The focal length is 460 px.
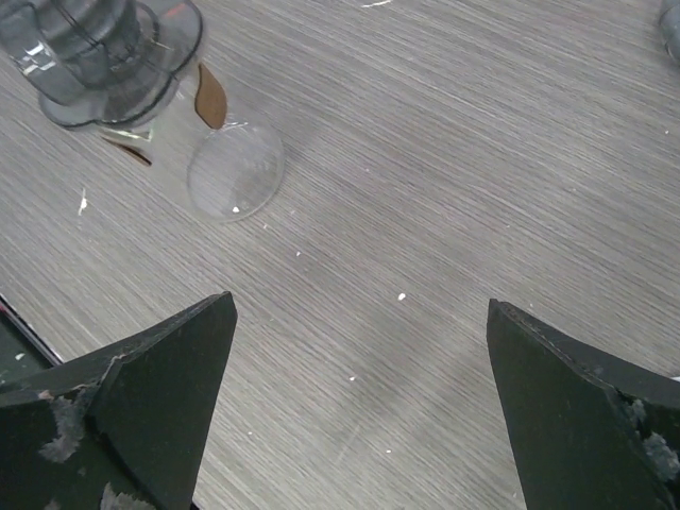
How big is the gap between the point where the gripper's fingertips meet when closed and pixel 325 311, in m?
0.169

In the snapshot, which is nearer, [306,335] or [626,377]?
[626,377]

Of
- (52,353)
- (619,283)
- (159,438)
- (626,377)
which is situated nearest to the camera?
(626,377)

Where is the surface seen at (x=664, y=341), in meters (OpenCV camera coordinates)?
(0.191, 0.051, 0.257)

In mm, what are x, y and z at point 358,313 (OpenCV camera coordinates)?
(13, 40, 309)

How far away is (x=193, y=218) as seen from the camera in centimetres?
36.3

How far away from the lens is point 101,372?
87mm

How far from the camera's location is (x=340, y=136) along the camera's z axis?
348 millimetres

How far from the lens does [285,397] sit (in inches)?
12.13

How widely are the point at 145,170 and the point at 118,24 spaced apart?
8.37 inches

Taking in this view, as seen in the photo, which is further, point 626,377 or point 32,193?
point 32,193

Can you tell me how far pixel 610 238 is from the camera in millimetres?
280

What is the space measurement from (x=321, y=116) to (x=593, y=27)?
0.208 m

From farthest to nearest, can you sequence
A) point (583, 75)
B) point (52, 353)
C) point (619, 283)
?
point (52, 353), point (583, 75), point (619, 283)

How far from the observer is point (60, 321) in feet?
1.215

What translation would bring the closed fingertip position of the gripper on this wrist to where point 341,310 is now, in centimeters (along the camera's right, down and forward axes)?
(-0.4, 2.1, 16.4)

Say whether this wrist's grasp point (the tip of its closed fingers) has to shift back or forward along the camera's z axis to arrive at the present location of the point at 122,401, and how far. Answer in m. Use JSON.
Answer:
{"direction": "back", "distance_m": 0.063}

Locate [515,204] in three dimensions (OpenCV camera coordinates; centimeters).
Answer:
(11.8, -3.4, 30.1)

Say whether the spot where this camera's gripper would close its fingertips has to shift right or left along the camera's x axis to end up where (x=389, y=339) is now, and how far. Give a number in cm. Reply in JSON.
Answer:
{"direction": "right", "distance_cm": 2.7}

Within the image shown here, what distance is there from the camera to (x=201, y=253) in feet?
1.159

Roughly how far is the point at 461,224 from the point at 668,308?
13.3 centimetres

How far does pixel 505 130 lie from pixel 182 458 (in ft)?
0.948

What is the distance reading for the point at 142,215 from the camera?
0.376m

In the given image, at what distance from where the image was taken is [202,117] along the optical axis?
0.262 meters

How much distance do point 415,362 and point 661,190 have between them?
7.51 inches

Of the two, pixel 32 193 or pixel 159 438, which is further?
pixel 32 193

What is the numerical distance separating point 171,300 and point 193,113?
0.509ft
